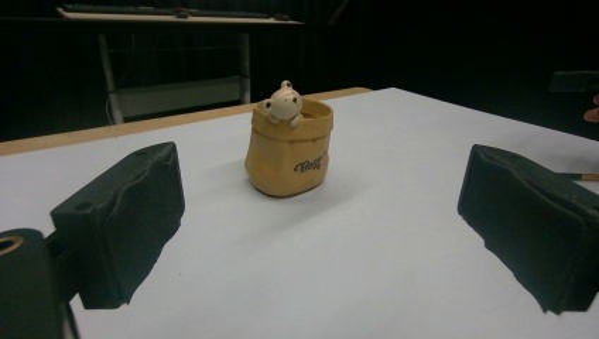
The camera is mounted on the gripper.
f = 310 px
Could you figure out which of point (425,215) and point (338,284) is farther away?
Point (425,215).
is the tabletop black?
No, it's white
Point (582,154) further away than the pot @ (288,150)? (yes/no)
Yes.
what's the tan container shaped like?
A small open sack with a folded rim
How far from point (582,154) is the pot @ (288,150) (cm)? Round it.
Approx. 46 cm.
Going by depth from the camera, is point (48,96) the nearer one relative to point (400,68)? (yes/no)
No.
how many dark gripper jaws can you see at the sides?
There are two gripper jaws, one on each side.
